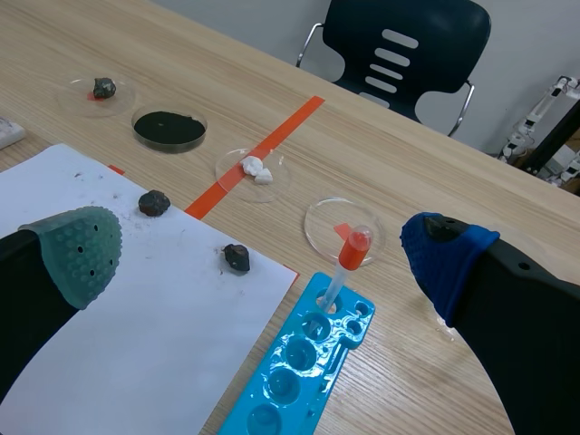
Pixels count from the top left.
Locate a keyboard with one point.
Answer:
No keyboard in this image
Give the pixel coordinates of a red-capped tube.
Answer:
x=349, y=258
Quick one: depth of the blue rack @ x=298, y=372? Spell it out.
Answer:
Eight inches
